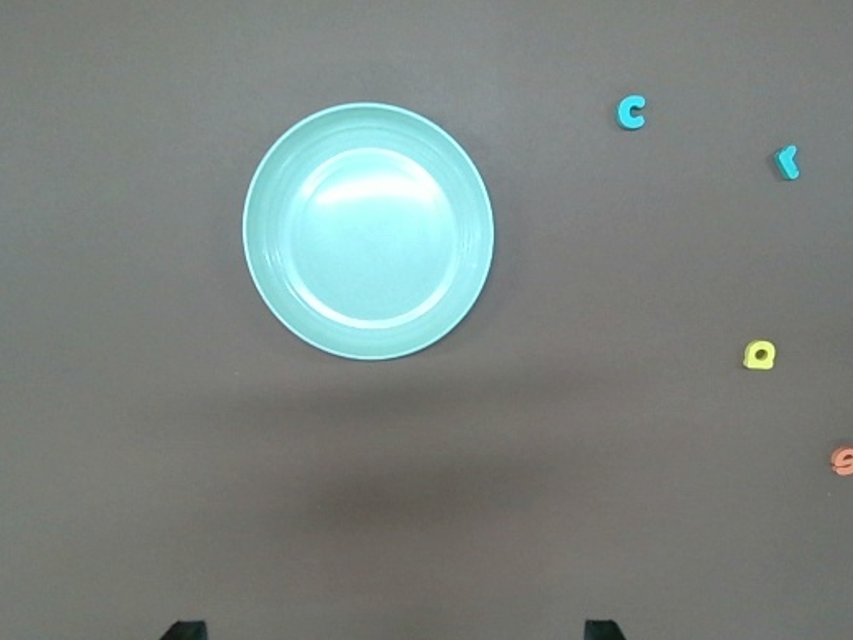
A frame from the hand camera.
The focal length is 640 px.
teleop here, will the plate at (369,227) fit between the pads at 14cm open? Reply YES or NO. NO.
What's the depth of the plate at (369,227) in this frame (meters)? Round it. The depth is 0.52m.
